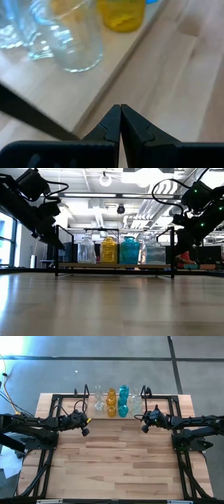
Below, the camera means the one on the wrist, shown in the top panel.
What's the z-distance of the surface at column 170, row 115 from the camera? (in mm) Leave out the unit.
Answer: 195
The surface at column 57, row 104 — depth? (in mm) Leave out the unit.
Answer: 163
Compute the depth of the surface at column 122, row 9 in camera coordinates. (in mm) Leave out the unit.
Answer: 195
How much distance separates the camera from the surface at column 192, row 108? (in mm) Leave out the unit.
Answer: 198
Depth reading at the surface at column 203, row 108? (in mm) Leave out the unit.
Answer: 197
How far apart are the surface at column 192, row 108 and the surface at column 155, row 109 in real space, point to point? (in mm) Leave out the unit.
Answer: 48
